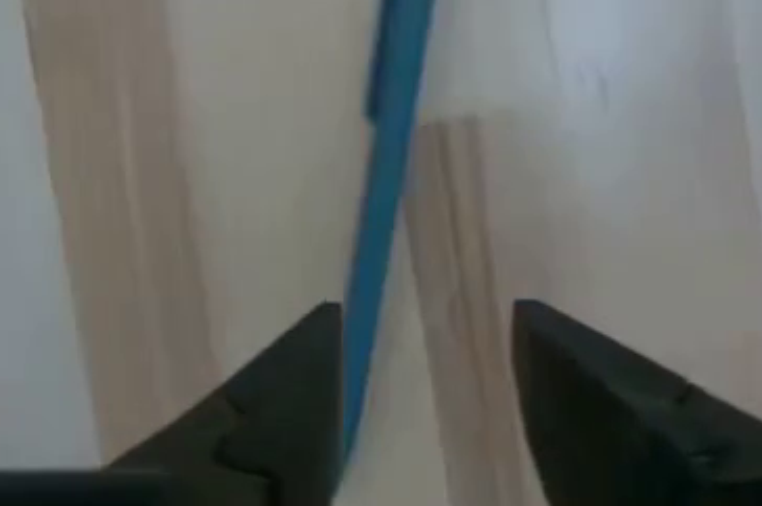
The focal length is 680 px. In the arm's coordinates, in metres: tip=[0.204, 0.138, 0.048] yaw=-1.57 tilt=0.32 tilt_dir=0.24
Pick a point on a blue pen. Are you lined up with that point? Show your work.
Blue pen: at (388, 162)
Where the gripper would land: (425, 267)
Error right in the image ~ -0.009 m
Error up in the image ~ 0.027 m
Image right, in the arm's axes = (cos(yaw), sin(yaw)) = (cos(-1.57), sin(-1.57)) = (0.001, -1.000)
Image up, in the arm's axes = (-sin(yaw), cos(yaw)) = (1.000, 0.001)
Move = error right * image right + error up * image up = -0.009 * (0.001, -1.000) + 0.027 * (1.000, 0.001) = (0.027, 0.009) m
Target = tip + move = (0.204, 0.138) + (0.027, 0.009) = (0.231, 0.147) m
Length of the move = sqrt(0.027**2 + 0.009**2) = 0.028 m
Lined up (within 0.02 m)? 0.028 >= 0.02, so no
